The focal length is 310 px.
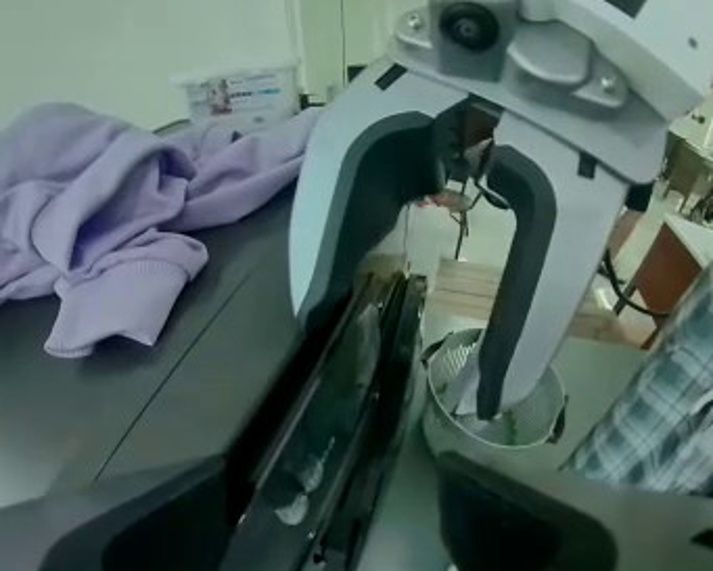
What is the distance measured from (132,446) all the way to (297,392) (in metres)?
0.072

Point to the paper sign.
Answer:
(235, 90)

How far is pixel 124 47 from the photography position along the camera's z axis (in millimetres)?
673

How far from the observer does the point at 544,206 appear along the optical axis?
114 millimetres

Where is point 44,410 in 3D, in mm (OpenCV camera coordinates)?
(-149, 60, 104)

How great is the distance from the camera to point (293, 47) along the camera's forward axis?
5.494 ft

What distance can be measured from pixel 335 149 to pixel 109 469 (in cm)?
16.0

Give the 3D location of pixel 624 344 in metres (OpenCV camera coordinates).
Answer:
(1.291, 0.266, 1.269)

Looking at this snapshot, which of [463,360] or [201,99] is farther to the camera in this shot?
[463,360]

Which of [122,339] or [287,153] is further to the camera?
[287,153]

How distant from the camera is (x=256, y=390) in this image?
121 millimetres

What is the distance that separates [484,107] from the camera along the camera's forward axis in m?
0.120

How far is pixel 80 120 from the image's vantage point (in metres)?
0.171

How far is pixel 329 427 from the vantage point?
0.154 m

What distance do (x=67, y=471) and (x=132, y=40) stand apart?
1.176m

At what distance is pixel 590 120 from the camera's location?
10.6 cm

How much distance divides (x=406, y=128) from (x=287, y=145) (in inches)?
5.65

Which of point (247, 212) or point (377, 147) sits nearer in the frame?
point (377, 147)
